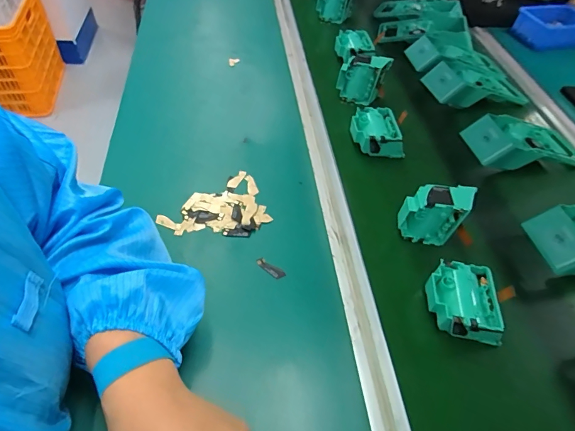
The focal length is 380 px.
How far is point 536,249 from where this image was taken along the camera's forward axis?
1.613 feet

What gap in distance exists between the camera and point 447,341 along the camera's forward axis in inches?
17.12

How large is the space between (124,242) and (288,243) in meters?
0.207

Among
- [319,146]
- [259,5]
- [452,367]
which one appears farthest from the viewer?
[259,5]

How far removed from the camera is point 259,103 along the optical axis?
646 mm

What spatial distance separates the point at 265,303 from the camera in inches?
17.19

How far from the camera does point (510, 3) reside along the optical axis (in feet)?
3.172

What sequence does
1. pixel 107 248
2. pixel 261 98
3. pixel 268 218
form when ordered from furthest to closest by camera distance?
1. pixel 261 98
2. pixel 268 218
3. pixel 107 248

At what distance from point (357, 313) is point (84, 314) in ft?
0.908

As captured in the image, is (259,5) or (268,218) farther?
(259,5)

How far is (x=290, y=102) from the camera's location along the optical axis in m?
0.645

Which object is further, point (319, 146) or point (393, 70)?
point (393, 70)

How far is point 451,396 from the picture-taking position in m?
0.402

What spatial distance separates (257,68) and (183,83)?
0.148m

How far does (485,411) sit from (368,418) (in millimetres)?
122

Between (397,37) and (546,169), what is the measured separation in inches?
15.91

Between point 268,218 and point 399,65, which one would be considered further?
point 399,65

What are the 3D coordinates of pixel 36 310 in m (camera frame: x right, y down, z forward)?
(-0.171, 0.065, 0.243)

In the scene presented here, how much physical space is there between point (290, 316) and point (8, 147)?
31.3cm

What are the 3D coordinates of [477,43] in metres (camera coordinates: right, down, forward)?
(0.422, -0.384, 0.880)

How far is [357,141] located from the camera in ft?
1.924

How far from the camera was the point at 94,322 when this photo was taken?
27.3 centimetres

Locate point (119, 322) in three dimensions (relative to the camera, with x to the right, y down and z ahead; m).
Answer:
(-0.128, 0.082, 0.277)
